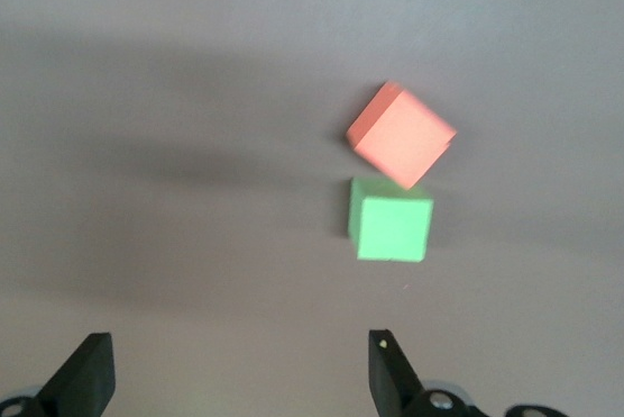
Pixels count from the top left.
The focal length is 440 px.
the orange block width, estimated: 7.5 centimeters
